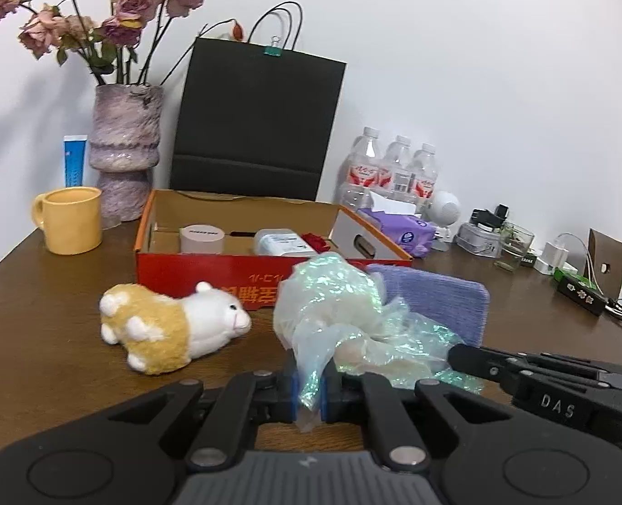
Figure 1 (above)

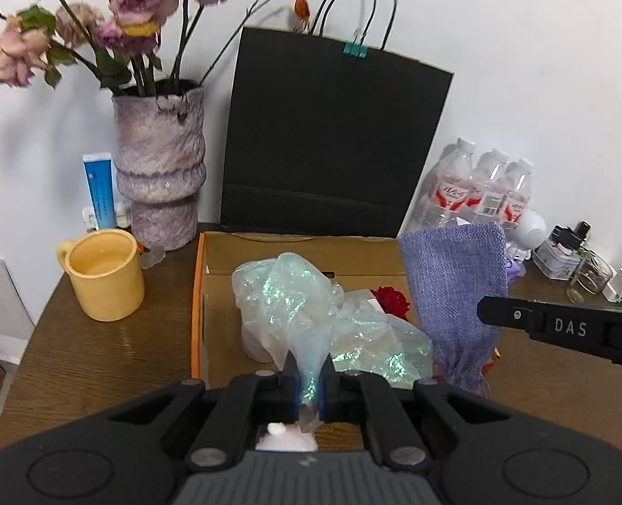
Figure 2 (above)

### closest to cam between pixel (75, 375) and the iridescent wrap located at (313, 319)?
The iridescent wrap located at (313, 319).

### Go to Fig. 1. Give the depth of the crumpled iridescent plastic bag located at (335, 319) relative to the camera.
Around 6 inches.

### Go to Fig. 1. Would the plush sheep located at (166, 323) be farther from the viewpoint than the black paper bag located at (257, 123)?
No.

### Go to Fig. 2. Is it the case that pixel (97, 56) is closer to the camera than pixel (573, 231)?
Yes.

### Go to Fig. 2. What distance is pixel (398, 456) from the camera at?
Around 2 inches.

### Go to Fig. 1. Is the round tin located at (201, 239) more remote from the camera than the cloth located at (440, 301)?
Yes.

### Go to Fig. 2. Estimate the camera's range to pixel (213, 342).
Around 15 inches.

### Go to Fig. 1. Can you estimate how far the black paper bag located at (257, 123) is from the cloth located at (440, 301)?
Around 16 inches.

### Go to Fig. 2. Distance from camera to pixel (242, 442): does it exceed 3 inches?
No.

